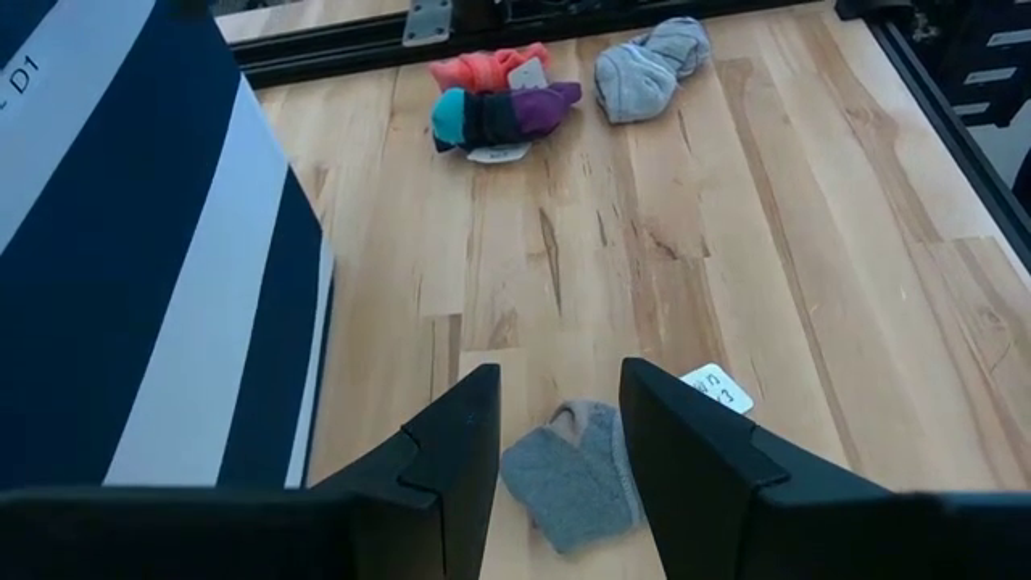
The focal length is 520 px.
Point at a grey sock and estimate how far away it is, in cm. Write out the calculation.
Pixel: (567, 477)
Edge pixels: (551, 421), (594, 539)
Size in the image = √((594 - 551)² + (539 - 421)²) = 126 px
True size ≈ 7.1 cm
Depth = focal length · true size / size in the image = 520 · 7.1 / 126 = 29.3 cm
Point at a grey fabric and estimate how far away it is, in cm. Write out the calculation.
Pixel: (641, 65)
Edge pixels: (598, 97), (709, 45)
Size in the image = √((709 - 598)² + (97 - 45)²) = 123 px
True size ≈ 11.6 cm
Depth = focal length · true size / size in the image = 520 · 11.6 / 123 = 49.0 cm
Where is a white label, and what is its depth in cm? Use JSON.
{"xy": [989, 74], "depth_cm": 57.7}
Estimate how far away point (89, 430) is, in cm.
17.9
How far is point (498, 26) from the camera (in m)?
0.573
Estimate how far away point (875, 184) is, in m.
0.391
